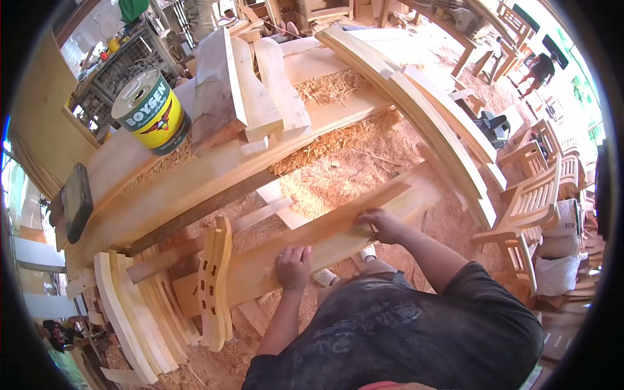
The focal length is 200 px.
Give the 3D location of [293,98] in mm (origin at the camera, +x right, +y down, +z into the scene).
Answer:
(-43, -231, 471)

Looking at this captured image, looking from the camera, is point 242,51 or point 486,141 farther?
point 486,141

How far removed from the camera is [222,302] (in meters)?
0.495

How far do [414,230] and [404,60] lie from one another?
2.337 ft

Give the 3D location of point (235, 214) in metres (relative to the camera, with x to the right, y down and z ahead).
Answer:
(-0.548, 0.190, 1.402)

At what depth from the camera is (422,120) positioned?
551mm

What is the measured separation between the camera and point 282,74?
50.4 cm

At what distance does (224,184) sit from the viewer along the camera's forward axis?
52.5 centimetres

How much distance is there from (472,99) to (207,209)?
219.8 centimetres

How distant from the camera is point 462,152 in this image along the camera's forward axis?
530mm

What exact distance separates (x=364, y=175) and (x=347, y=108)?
906 millimetres

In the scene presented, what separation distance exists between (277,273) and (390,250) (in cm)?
114.3

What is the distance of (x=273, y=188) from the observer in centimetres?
122.1

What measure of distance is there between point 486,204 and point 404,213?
39.4 cm

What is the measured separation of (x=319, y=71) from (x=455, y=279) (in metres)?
0.681

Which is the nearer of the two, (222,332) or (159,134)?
(159,134)

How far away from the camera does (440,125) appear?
20.48 inches

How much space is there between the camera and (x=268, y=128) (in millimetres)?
409

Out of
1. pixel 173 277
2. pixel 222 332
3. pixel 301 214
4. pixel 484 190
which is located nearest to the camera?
pixel 222 332

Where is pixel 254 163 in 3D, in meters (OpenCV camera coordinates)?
(-0.147, -0.067, 0.518)

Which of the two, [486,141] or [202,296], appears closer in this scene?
[202,296]

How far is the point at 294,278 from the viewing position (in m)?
0.483

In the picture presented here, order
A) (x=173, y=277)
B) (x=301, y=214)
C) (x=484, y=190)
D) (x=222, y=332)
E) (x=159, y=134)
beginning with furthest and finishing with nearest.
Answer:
(x=301, y=214) → (x=173, y=277) → (x=484, y=190) → (x=222, y=332) → (x=159, y=134)
